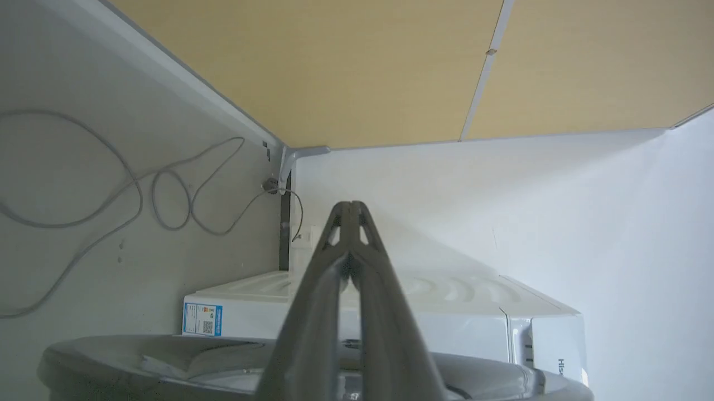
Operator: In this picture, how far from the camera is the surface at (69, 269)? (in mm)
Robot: Around 450 millimetres.
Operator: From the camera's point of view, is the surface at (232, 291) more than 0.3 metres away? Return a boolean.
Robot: True
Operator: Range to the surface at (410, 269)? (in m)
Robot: Looks like 1.053 metres.
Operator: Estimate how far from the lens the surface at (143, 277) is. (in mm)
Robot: Close to 578 millimetres.
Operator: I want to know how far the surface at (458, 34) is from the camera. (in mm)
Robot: Maybe 500 millimetres.
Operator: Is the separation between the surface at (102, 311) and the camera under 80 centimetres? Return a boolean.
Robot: True
